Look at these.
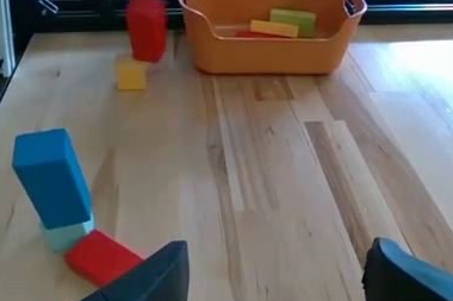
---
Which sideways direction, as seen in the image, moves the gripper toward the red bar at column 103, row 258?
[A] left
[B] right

[A] left

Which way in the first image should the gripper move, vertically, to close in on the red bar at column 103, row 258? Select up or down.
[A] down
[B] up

[A] down

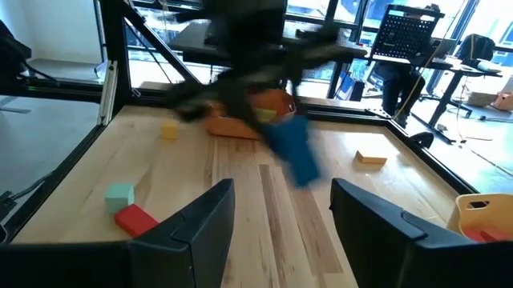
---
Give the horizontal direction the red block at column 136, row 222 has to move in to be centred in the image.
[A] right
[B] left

[A] right

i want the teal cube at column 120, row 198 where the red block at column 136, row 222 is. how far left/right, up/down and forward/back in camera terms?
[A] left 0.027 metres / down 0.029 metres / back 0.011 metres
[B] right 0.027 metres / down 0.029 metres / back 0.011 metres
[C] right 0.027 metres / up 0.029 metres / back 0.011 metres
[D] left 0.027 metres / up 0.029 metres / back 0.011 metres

[B] right 0.027 metres / down 0.029 metres / back 0.011 metres

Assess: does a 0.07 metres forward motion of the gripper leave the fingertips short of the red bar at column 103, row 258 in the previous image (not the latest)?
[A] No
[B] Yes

[B] Yes

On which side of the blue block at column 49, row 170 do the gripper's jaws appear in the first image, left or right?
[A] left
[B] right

[B] right

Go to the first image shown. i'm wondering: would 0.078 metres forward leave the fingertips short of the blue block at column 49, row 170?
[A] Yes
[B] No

[A] Yes

